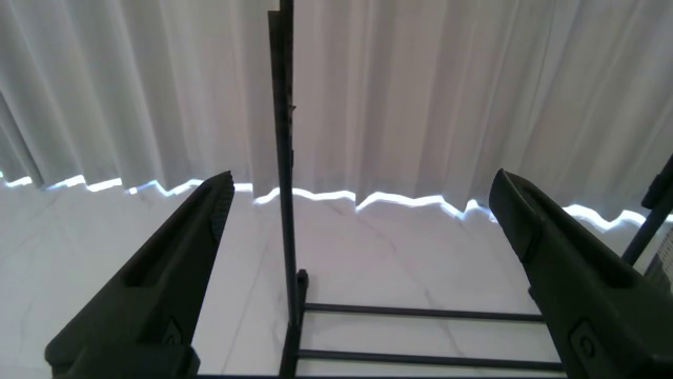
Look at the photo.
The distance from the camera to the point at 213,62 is 1.19 m.
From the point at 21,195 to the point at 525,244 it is 1.78 m.
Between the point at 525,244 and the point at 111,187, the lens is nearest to the point at 525,244.
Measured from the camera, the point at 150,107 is 1.26 m away.
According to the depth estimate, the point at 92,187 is 1.40 m from the camera.
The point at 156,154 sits 1.35 m from the camera.
